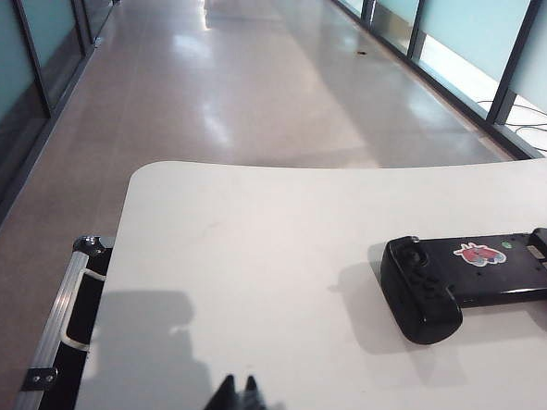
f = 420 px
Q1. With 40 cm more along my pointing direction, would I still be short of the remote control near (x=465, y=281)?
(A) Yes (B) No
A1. B

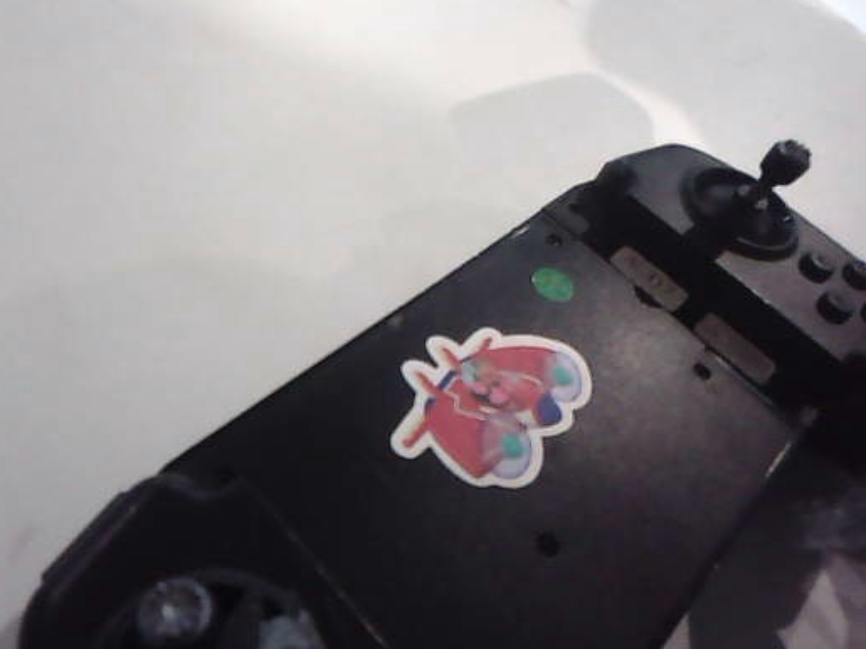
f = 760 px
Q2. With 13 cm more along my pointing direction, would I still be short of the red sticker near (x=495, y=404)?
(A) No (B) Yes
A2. A

